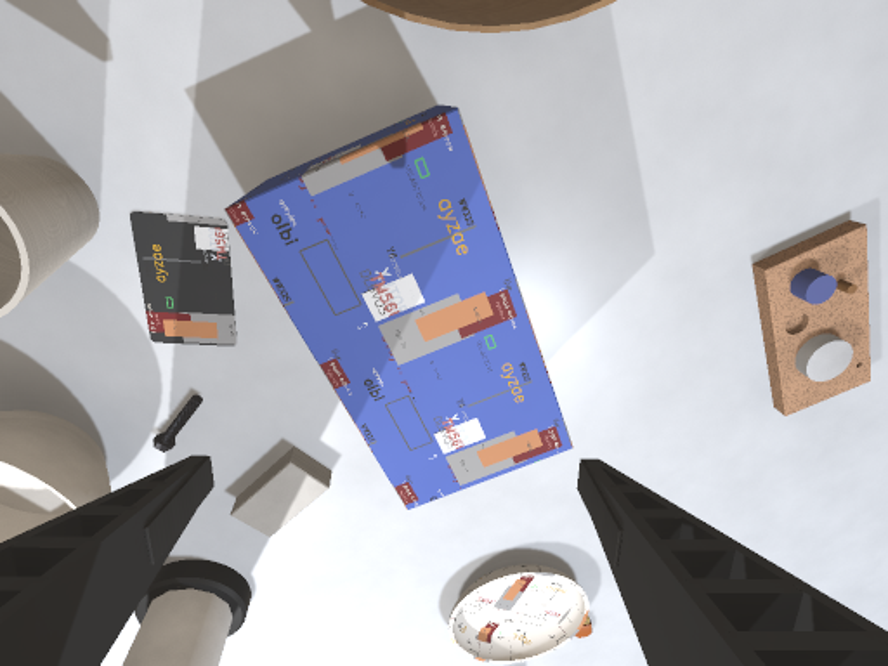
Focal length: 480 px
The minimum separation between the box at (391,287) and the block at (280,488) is 0.069 meters.
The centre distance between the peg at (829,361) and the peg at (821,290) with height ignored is 0.068 meters.
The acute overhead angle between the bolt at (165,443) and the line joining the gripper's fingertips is 50 degrees.
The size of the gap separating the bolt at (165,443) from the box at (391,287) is 0.114 meters.
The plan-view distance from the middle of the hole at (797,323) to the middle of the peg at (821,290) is 0.033 meters.
